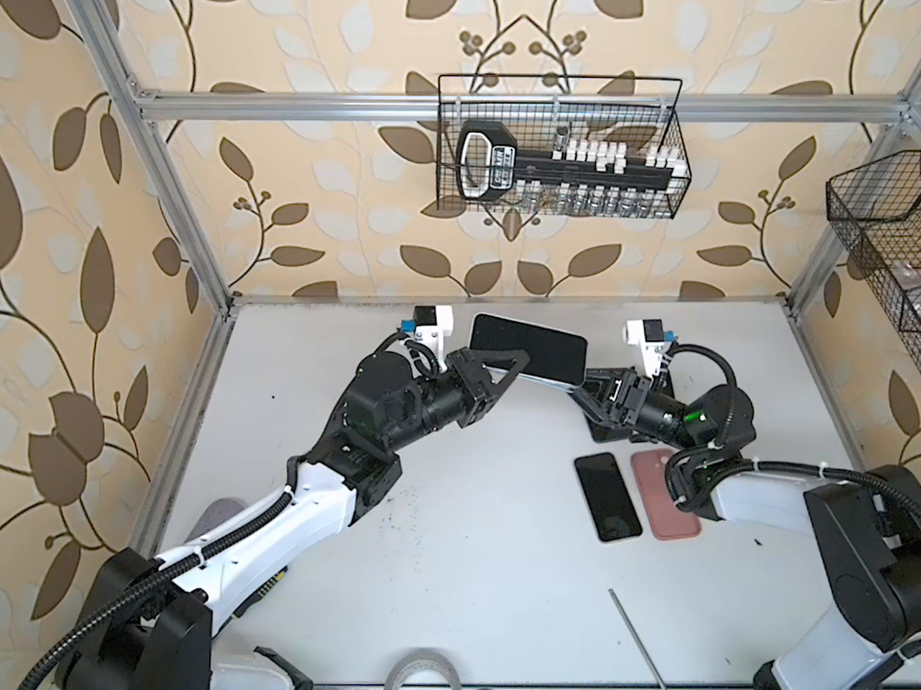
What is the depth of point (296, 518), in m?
0.528
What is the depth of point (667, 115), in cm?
92.0
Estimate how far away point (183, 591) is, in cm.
43.9
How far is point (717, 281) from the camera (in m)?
1.231
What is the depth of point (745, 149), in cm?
100.4
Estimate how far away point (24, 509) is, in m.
0.739
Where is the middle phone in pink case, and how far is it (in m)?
(613, 514), 0.933 m
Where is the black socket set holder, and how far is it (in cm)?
(489, 166), 85.2 cm
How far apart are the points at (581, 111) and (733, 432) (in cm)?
54.1
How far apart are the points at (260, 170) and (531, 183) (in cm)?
48.9
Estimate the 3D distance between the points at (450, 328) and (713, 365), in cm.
30.9
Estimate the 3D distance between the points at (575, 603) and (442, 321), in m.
0.455
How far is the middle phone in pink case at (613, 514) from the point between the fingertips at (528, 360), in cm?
34.5
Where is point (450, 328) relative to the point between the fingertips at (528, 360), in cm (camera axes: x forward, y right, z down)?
-1.1, -9.4, -3.9
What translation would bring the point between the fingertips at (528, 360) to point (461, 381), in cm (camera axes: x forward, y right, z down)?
-6.7, -8.0, 2.3
